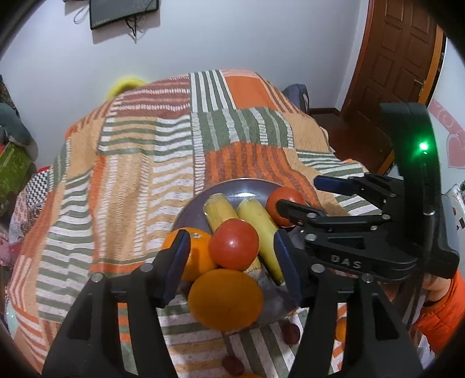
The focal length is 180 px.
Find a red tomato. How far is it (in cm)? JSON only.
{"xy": [233, 246], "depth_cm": 14.1}
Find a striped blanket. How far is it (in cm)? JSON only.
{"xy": [128, 166], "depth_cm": 26.9}
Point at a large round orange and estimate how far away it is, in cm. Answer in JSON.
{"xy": [225, 299], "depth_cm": 11.8}
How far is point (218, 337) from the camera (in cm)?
14.2
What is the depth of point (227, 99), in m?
0.406
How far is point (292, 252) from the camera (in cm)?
9.0
